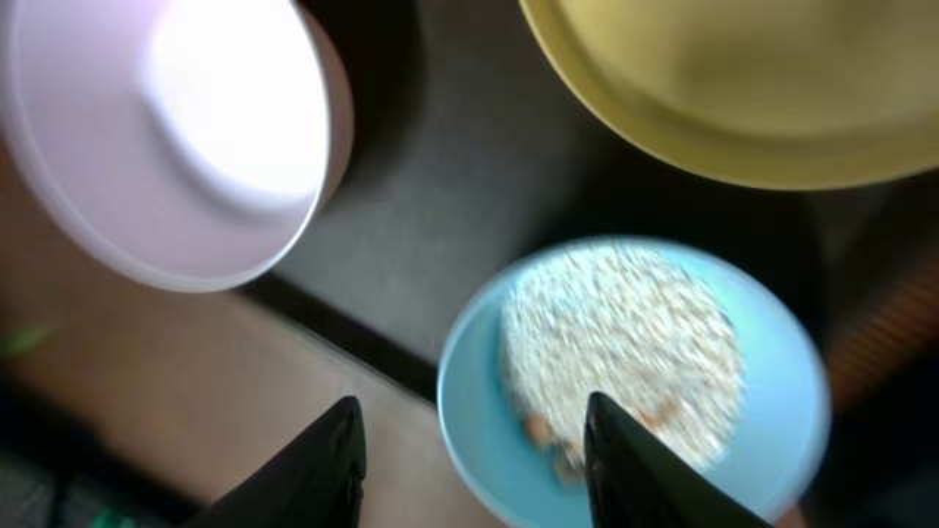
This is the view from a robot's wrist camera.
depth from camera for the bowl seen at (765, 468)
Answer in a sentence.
The distance between the lens and the bowl seen at (765, 468) is 17.4 centimetres.
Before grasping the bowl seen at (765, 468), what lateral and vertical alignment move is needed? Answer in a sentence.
To face the bowl seen at (765, 468) head-on, the hand should translate 11.0 centimetres to the right and 7.1 centimetres down.
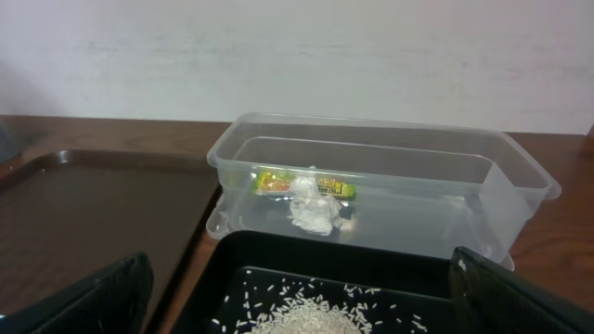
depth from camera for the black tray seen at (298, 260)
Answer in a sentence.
The distance between the lens and the black tray seen at (298, 260) is 28.3 centimetres.
